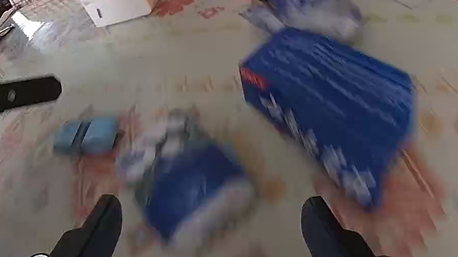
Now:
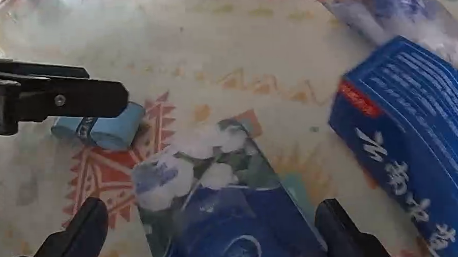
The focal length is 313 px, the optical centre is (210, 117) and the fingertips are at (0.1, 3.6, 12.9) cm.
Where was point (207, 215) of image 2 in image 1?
[166, 175]
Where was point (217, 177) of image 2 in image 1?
[169, 148]
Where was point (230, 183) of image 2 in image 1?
[179, 150]
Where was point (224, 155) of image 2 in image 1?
[172, 133]
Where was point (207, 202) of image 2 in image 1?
[166, 167]
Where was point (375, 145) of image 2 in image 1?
[273, 107]
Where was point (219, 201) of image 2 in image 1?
[173, 164]
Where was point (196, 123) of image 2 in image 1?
[156, 120]
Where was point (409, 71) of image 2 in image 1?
[289, 49]
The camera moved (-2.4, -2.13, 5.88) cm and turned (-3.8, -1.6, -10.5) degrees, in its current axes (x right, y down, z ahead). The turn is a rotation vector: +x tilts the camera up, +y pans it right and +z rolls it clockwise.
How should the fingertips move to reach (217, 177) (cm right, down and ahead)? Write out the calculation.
Match in image 1: (169, 148)
Lens distortion: small
Corrected for the turn = (169, 148) rotated by (3.8, 1.6, 10.5) degrees = (175, 120)
Disparity in y = 120 − 177 = -57 px
Pixels from centre = 120 − 117 = 3 px
Depth = (focal length × move down − pixels from centre × move ahead) ÷ disparity = (313 × (-2.13) − 3 × 5.88) ÷ (-57) = (-666.69 − 17.64) ÷ (-57) = -684.33 ÷ (-57) = 12.0 cm
Right of the camera = (x − centre x) × depth ÷ focal length = (217 − 210) × 12.0 ÷ 313 = 0.3 cm
Down from the camera = (y − centre y) × depth ÷ focal length = (177 − 117) × 12.0 ÷ 313 = 2.3 cm
From the fingertips = (right, down, depth) − fingertips = (0.3, 2.3, 12.0) − (0.1, 3.6, 12.9) = (0.2, -1.3, -0.9) cm
Is that point where the fingertips would close? maybe
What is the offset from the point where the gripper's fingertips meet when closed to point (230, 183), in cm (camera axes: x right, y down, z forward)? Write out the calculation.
Match in image 1: (179, 150)
Lens distortion: small
Corrected for the turn = (179, 150) rotated by (3.8, 1.6, 10.5) degrees = (184, 124)
Disparity in y = 124 − 183 = -59 px
Pixels from centre = 124 − 117 = 7 px
Depth = (focal length × move down − pixels from centre × move ahead) ÷ disparity = (313 × (-2.13) − 7 × 5.88) ÷ (-59) = (-666.69 − 41.16) ÷ (-59) = -707.85 ÷ (-59) = 12.0 cm
Right of the camera = (x − centre x) × depth ÷ focal length = (230 − 210) × 12.0 ÷ 313 = 0.8 cm
Down from the camera = (y − centre y) × depth ÷ focal length = (183 − 117) × 12.0 ÷ 313 = 2.5 cm
From the fingertips = (right, down, depth) − fingertips = (0.8, 2.5, 12.0) − (0.1, 3.6, 12.9) = (0.7, -1.1, -0.9) cm
Is that point where the fingertips would close? maybe
